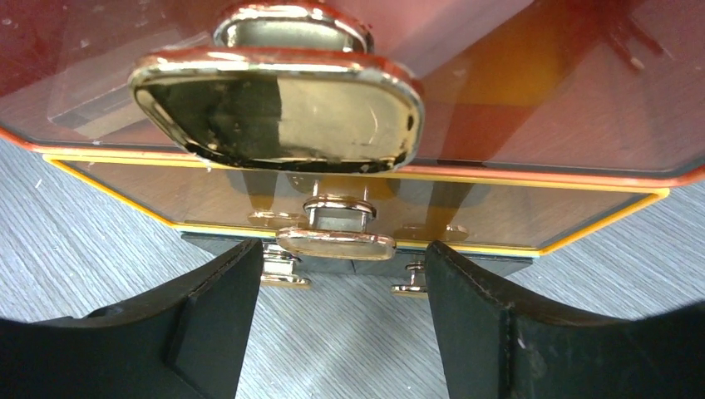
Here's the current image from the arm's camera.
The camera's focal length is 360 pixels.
- Could you work out the distance between the point at column 215, row 375 and the point at column 65, row 224? Give it in inches.
- 9.0 inches
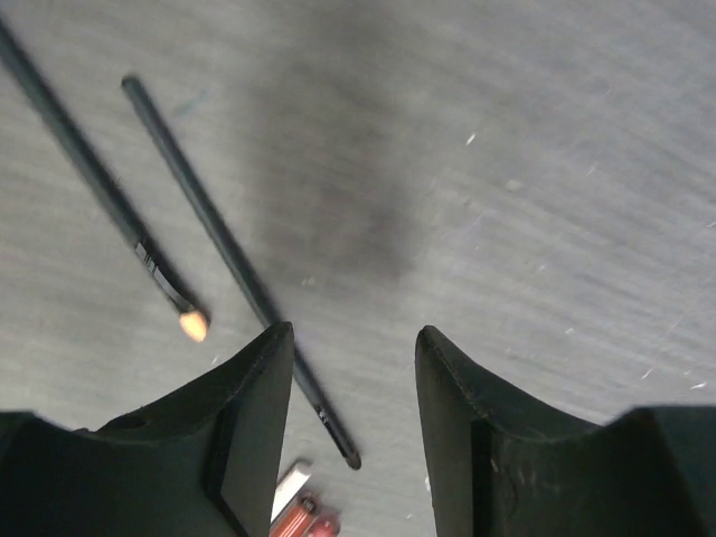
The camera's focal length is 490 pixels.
- Could you work out the distance between the point at column 431, row 369 and the point at column 483, row 201? Give it in inches.
- 2.8 inches
